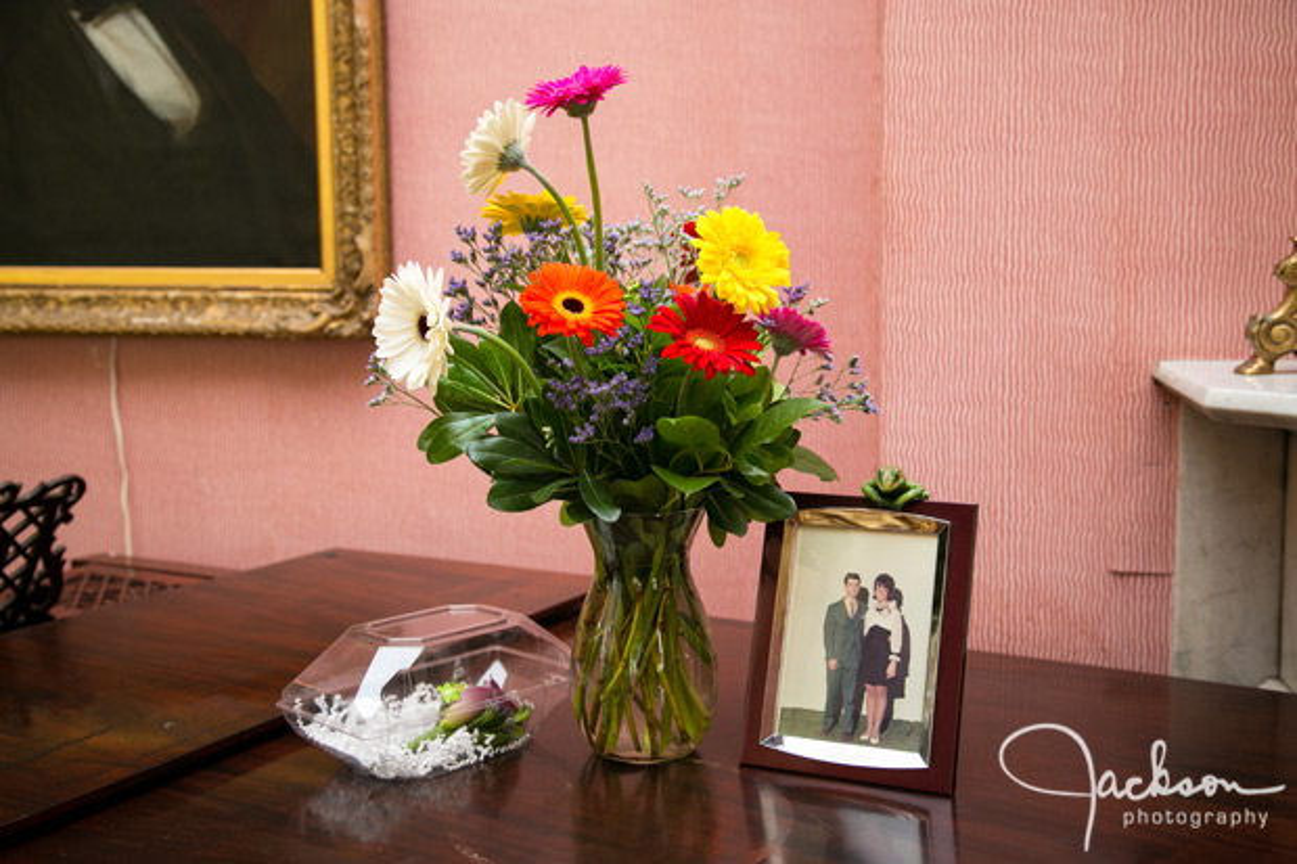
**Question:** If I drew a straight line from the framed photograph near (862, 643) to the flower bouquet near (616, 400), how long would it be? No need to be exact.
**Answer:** Best guess: 1 foot.

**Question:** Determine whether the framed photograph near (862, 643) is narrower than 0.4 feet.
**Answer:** no

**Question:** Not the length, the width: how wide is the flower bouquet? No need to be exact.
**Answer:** Looks like 1 foot.

